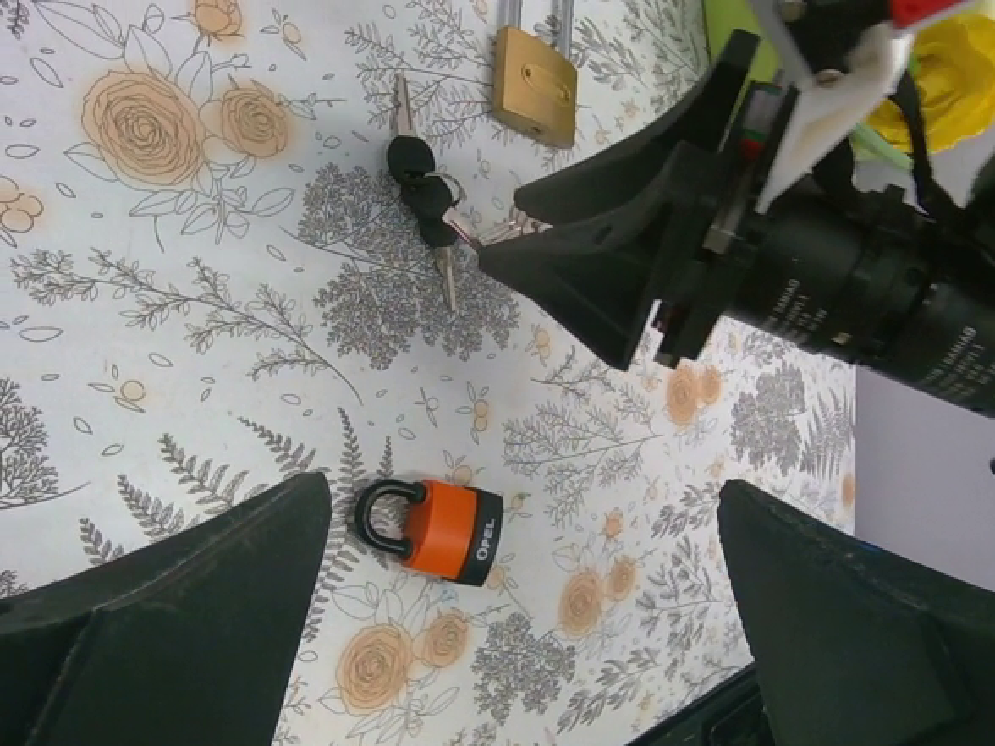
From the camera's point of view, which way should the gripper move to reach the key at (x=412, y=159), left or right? Left
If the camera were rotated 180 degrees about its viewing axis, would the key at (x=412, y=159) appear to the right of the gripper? Yes
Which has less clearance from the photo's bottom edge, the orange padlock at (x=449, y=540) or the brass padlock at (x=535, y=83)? The orange padlock
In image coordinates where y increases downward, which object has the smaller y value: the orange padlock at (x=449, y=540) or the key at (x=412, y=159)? The key
